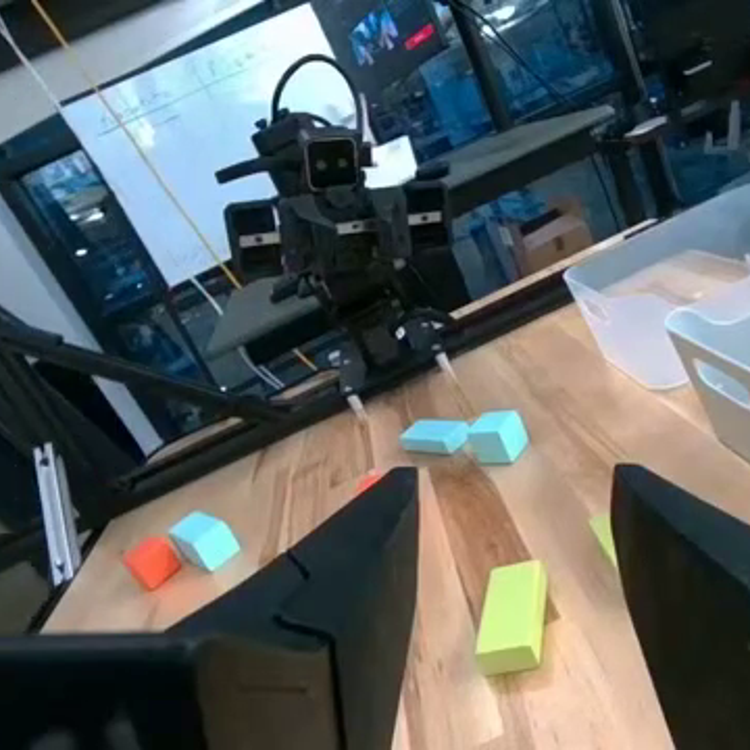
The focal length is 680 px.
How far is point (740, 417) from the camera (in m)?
0.37
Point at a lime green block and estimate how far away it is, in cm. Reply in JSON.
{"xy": [511, 636], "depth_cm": 32.9}
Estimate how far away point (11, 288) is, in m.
2.97
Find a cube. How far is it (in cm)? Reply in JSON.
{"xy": [148, 561], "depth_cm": 56.7}
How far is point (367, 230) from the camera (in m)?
0.55
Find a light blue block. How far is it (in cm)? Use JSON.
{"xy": [205, 540], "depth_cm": 55.4}
